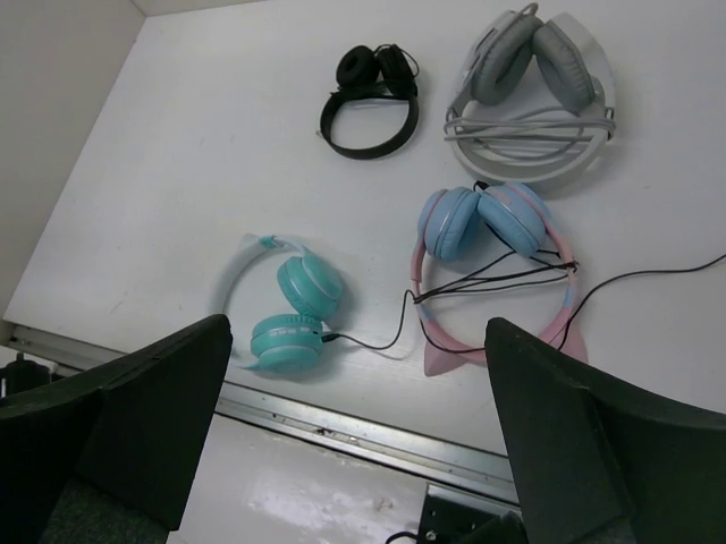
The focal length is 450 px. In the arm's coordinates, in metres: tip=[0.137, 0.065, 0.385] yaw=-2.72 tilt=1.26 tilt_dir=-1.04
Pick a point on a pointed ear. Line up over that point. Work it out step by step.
Pointed ear: at (439, 362)
Going straight down, the gripper lands at: (488, 406)
Error right in the image ≈ -0.049 m
Error up in the image ≈ 0.048 m
Image right, in the arm's axes = (cos(yaw), sin(yaw)) = (cos(-2.72), sin(-2.72)) = (-0.912, -0.409)
Image up, in the arm's axes = (-sin(yaw), cos(yaw)) = (0.409, -0.912)
Move = error right × image right + error up × image up = -0.049 × (-0.912, -0.409) + 0.048 × (0.409, -0.912) = (0.064, -0.024) m
New position = tip + move = (0.137, 0.065) + (0.064, -0.024) = (0.201, 0.041) m
Length of the move = √(0.064² + (-0.024)²) = 0.068 m
Lined up to begin with (within 0.02 m)? 0.068 ≥ 0.02, so no
